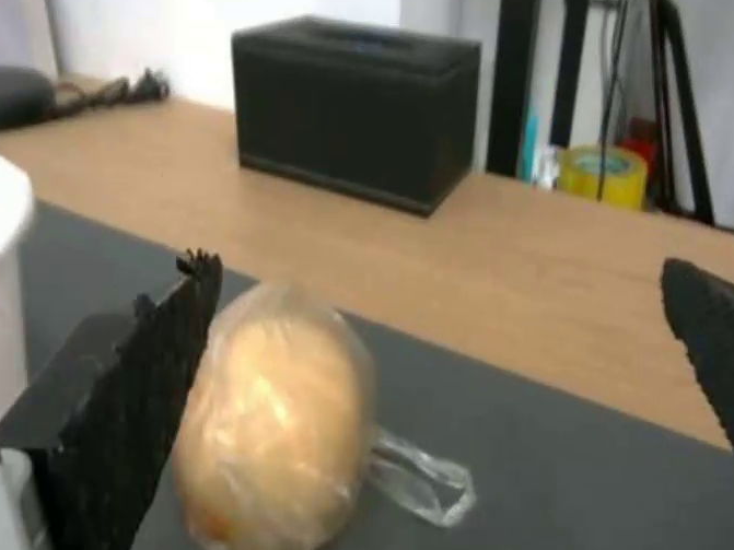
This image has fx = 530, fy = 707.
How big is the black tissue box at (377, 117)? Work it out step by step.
True size ≈ 22.3 cm
Edges: (235, 95), (473, 132)
Apparent size = √((473 - 235)² + (132 - 95)²) = 241 px
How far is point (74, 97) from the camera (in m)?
0.639
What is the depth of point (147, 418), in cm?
9.3
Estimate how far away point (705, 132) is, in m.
2.367
